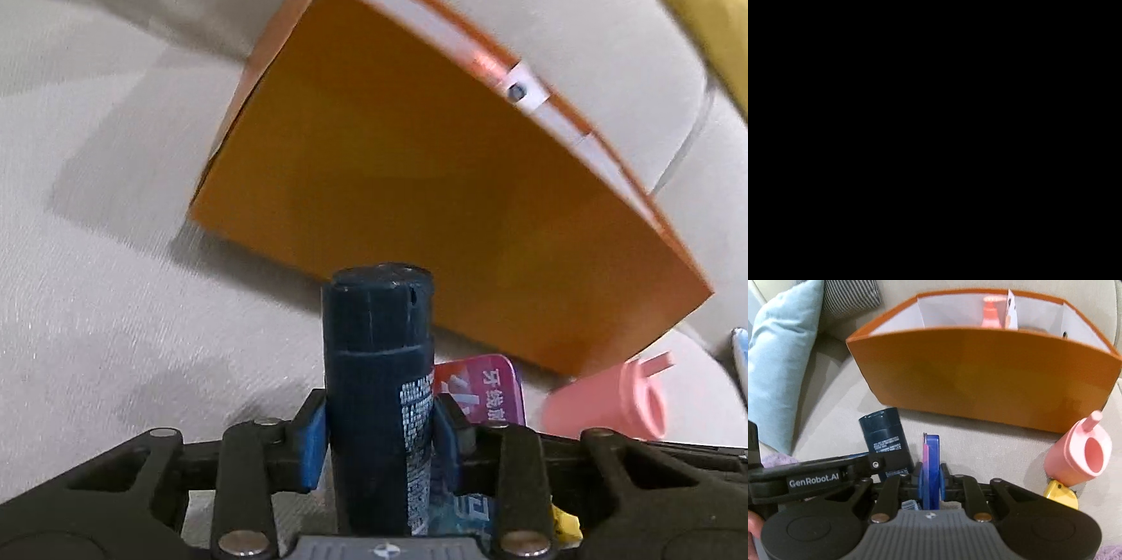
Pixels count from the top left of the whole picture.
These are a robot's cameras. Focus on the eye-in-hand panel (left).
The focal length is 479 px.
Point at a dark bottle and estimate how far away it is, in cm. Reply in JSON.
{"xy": [377, 366], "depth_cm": 11.8}
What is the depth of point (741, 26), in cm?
35.3
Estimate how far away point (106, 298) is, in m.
0.166
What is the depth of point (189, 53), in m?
0.267
